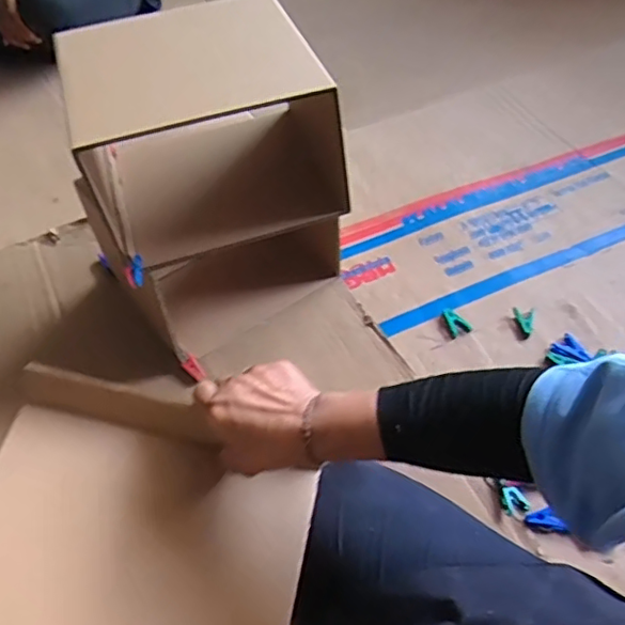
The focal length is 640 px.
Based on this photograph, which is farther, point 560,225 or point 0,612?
point 560,225

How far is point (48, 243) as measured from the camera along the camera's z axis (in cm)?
107.5

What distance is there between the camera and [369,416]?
1.490 feet

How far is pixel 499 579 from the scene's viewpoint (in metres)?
0.54

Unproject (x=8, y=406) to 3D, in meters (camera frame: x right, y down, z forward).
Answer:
(-0.433, 0.134, 0.912)

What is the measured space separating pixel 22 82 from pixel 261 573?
1.26 metres

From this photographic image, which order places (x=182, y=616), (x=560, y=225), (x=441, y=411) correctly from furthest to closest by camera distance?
1. (x=560, y=225)
2. (x=182, y=616)
3. (x=441, y=411)

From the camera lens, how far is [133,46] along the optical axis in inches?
30.81

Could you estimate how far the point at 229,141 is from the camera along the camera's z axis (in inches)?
33.76

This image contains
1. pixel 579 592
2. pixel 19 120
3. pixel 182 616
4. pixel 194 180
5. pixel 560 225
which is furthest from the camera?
pixel 19 120

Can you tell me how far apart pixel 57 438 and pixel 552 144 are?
43.11 inches

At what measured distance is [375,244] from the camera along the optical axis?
42.13 inches

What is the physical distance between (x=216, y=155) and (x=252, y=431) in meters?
0.51

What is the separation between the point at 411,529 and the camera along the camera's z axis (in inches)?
22.81

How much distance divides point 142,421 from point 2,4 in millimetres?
1130

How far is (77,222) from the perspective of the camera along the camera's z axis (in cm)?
109.2

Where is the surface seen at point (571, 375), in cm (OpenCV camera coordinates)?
(16.5, 4.0, 40.6)

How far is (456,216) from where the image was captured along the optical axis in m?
1.09

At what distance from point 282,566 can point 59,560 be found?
17.0 cm

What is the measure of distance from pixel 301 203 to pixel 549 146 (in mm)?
639

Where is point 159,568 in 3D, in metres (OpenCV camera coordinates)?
(-0.118, 0.199, 0.496)

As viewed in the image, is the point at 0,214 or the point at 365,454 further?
the point at 0,214

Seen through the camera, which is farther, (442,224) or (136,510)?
(442,224)
